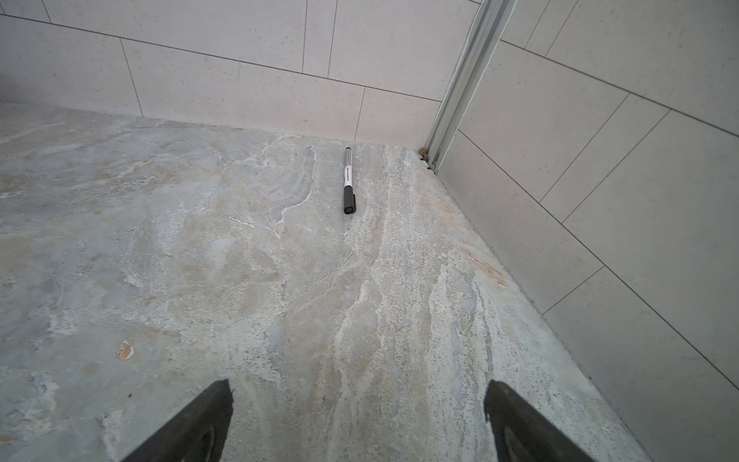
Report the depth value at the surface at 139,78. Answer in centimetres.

~32.9 cm

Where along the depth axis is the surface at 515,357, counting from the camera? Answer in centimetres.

~21.2 cm

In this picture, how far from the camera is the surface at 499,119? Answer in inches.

~14.2 in

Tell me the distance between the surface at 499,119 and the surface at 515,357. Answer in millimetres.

~295 mm

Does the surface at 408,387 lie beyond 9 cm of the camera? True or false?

true

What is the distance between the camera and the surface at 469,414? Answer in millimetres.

~173 mm

